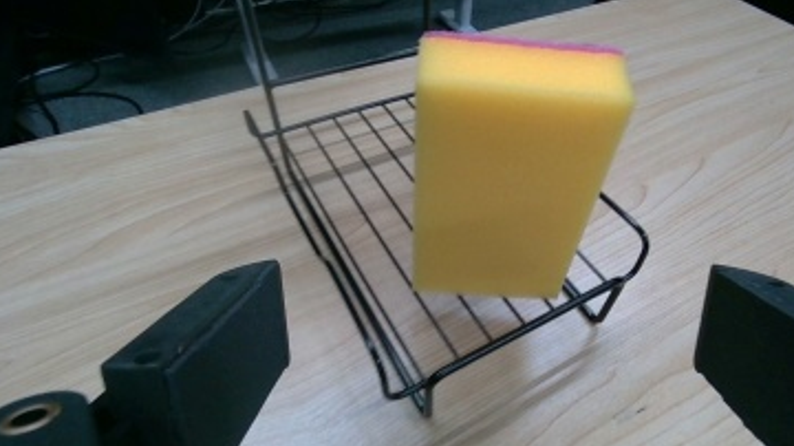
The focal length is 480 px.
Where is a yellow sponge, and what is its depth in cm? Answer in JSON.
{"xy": [526, 102], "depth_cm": 14.9}
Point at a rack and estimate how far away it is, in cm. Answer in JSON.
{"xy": [340, 155], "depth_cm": 33.8}
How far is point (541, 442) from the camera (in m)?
0.221
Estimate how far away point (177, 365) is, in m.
0.062
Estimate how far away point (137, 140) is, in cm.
33.5
